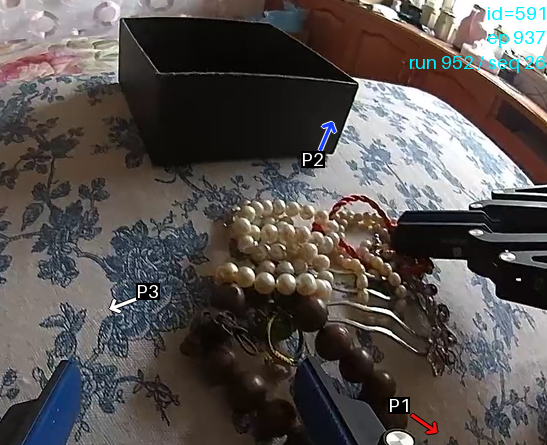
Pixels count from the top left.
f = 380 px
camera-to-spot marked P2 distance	9.5 inches
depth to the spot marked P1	5.3 inches
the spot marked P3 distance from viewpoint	5.4 inches
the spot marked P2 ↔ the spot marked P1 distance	7.3 inches
